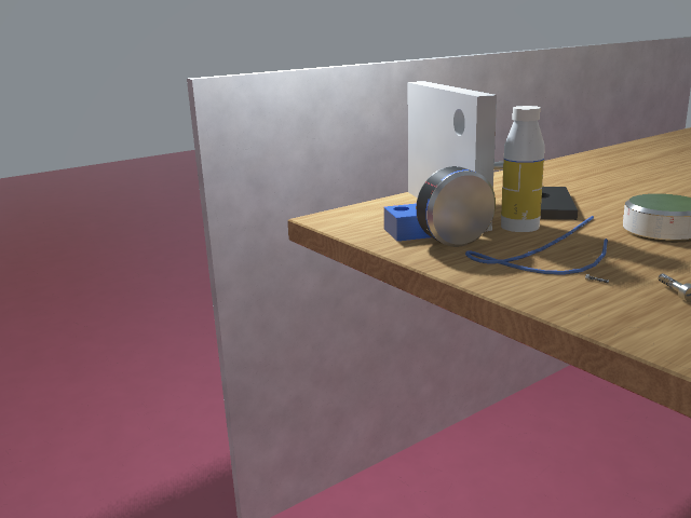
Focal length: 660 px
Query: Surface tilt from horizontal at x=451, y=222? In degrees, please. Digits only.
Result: 90
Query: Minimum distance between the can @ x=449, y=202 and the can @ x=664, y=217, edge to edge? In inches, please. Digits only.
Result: 6.0
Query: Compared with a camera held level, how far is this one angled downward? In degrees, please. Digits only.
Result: 20
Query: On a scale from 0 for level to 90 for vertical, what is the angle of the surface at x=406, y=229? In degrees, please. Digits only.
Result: 90
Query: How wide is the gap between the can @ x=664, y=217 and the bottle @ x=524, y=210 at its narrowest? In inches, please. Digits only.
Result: 3.6
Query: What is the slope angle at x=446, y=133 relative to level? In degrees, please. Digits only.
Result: 90
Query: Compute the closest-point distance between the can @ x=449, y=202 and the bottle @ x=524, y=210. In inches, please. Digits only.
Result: 1.4
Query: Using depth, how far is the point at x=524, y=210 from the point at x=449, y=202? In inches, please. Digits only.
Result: 4.4
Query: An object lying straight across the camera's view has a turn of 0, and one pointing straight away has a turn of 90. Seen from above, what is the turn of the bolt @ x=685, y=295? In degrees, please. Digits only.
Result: 80
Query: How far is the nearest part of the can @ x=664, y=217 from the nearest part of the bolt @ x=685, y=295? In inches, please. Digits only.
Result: 4.9
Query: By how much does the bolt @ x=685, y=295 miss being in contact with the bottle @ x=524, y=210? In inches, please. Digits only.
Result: 7.4
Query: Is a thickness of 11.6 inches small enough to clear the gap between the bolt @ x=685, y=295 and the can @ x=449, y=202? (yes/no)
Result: no
